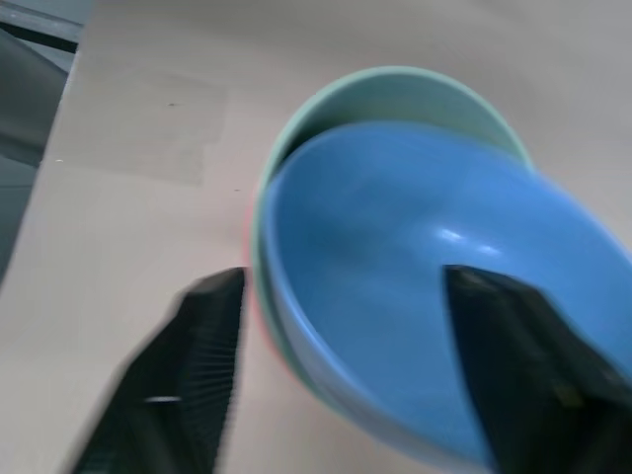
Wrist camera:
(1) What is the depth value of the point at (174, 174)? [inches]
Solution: Around 7.7 in
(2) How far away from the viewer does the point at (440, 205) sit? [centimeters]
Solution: Around 17.6 cm
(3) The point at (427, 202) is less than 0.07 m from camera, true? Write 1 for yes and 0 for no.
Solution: 0
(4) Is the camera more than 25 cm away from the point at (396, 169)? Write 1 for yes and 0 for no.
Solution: 0
